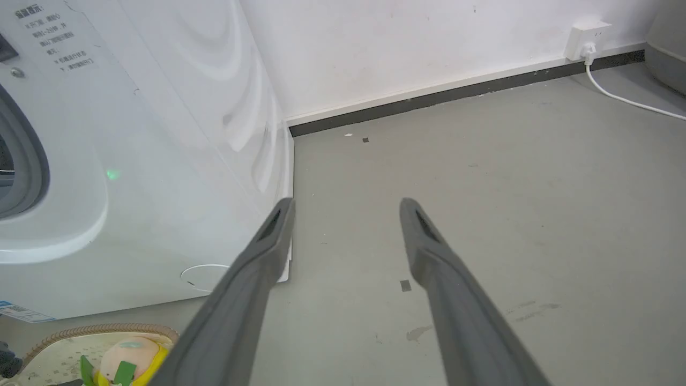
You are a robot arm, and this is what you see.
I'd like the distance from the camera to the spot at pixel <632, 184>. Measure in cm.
51.9cm

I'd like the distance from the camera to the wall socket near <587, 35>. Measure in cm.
69.2cm

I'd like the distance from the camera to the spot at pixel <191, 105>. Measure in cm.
29.1cm

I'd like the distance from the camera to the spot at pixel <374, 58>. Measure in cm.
71.2cm

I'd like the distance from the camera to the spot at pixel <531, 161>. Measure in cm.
61.3cm

